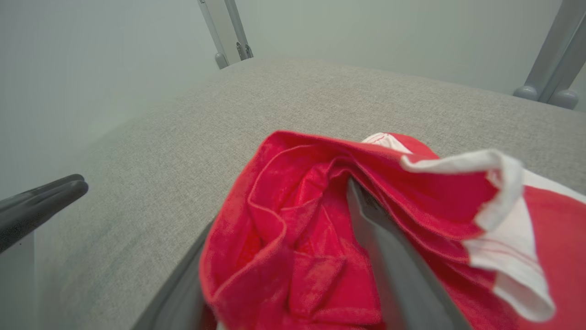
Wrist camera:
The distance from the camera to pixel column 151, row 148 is 28.9 cm.
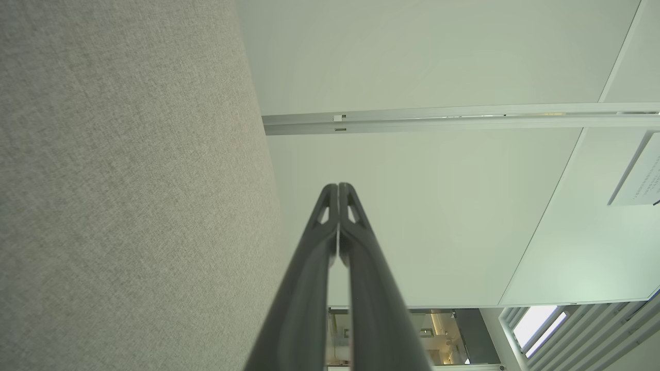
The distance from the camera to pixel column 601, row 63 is 63.0 cm.
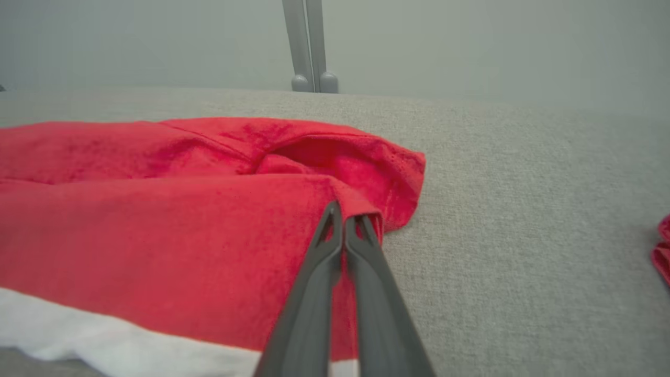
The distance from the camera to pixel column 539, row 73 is 49.2 cm.
